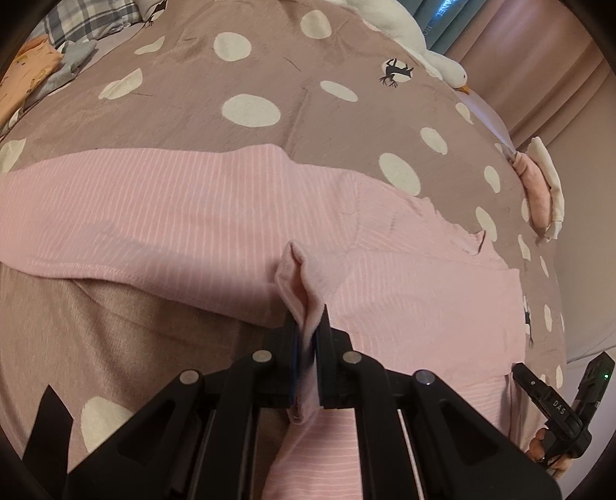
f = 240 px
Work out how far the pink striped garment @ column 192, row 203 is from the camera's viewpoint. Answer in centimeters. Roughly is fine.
Around 15 cm.
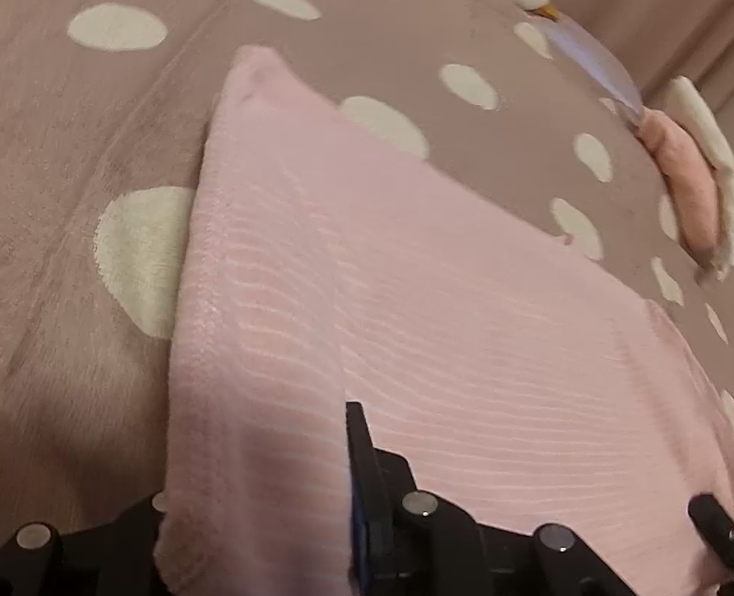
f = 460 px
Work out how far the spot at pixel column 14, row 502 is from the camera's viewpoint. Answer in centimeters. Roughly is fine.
Around 8 cm.
